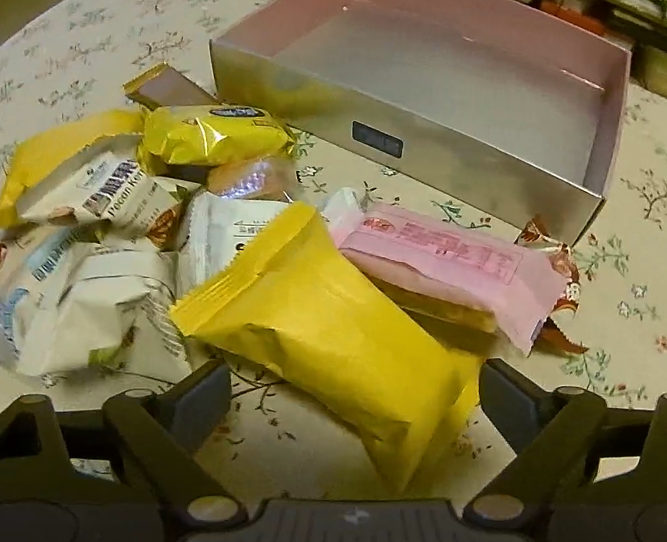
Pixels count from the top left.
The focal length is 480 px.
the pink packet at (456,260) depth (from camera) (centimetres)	18.4
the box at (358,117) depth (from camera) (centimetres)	26.1
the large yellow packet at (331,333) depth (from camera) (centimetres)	16.1
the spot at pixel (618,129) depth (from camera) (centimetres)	24.3
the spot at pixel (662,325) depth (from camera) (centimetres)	22.4
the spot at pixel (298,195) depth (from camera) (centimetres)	25.1
